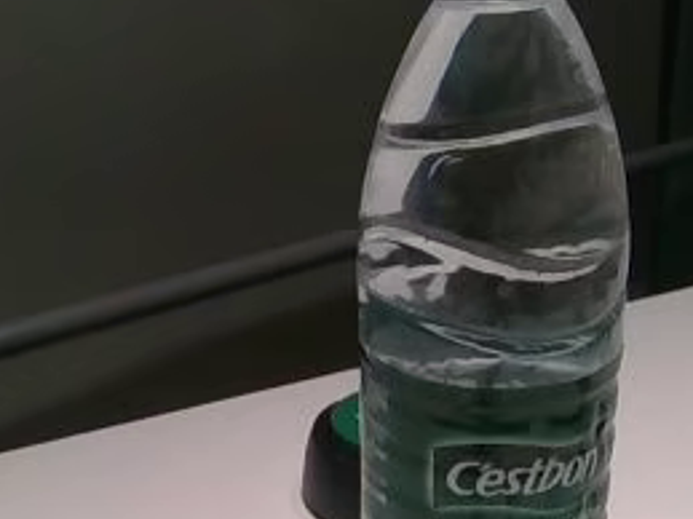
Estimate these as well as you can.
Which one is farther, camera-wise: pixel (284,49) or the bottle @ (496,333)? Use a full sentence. Of pixel (284,49) and the bottle @ (496,333), the more distant from the viewpoint is pixel (284,49).
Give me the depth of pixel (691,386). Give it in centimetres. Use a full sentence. Pixel (691,386) sits 51.3 centimeters from the camera.
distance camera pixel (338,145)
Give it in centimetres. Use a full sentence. Relative to the camera, pixel (338,145) sits at a depth of 110.5 centimeters.
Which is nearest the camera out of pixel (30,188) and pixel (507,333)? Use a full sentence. Of pixel (30,188) and pixel (507,333), the lower depth value goes to pixel (507,333).
